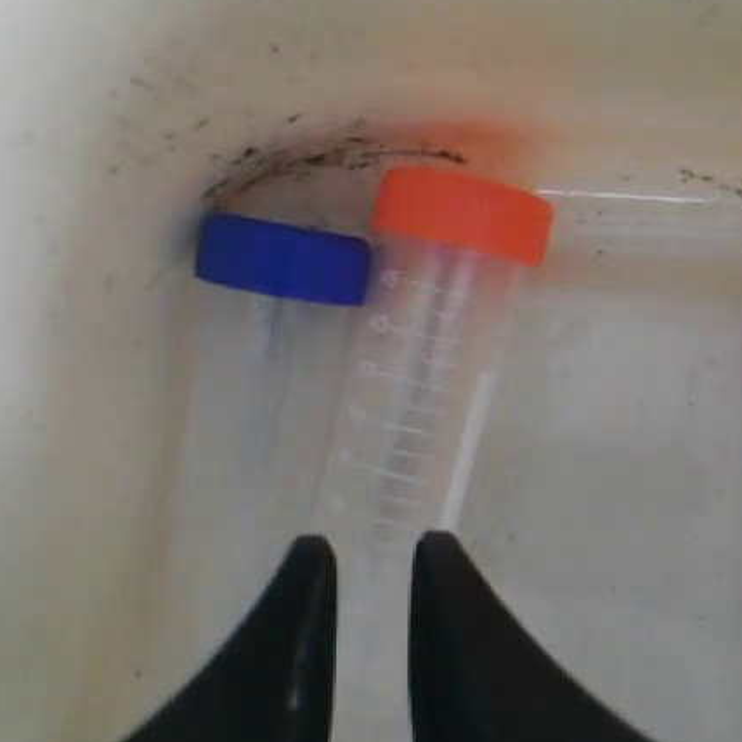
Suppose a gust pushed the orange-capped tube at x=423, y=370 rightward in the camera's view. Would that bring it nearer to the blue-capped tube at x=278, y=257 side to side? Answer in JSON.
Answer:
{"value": "no"}
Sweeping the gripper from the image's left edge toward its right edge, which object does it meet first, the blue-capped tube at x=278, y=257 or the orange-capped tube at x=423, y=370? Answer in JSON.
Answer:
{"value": "the blue-capped tube"}
